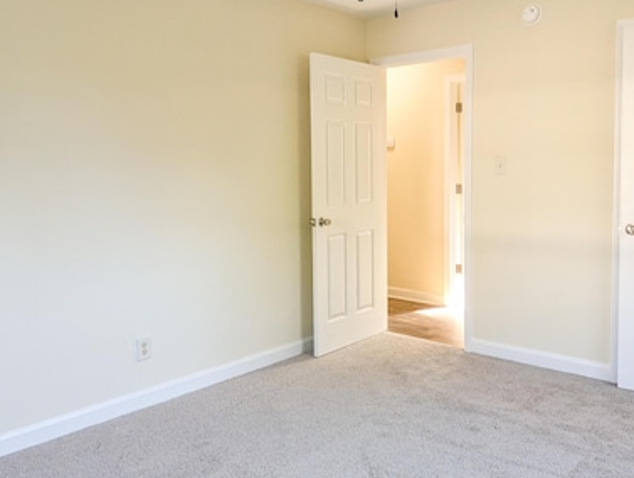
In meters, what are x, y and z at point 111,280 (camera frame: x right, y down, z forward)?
(-1.07, 0.22, 3.46)

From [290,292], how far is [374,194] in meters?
1.02

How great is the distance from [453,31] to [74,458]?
3482 millimetres

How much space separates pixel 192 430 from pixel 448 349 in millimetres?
2079

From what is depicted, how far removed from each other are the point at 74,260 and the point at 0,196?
0.46m

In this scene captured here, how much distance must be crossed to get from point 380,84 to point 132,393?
285cm

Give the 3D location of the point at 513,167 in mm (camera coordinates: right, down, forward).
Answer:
(1274, -457, 4257)

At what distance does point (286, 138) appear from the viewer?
14.6ft

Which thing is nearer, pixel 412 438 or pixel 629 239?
pixel 412 438

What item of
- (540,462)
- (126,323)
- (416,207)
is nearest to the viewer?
(540,462)

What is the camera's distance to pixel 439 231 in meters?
6.13

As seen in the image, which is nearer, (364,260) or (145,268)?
(145,268)

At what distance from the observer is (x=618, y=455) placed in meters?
2.81

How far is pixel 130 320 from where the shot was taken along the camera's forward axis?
11.6 ft

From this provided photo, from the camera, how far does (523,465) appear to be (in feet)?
8.99

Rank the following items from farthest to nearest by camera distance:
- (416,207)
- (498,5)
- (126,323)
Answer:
(416,207) > (498,5) > (126,323)

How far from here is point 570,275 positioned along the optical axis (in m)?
4.02

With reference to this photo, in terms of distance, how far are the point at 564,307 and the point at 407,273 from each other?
250cm

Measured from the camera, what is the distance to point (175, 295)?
3.78 metres

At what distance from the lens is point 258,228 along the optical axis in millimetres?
4262

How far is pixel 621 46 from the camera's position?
3720 millimetres

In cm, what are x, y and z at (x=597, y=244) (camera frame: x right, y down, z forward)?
(168, 4, 389)

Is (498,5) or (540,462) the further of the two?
(498,5)
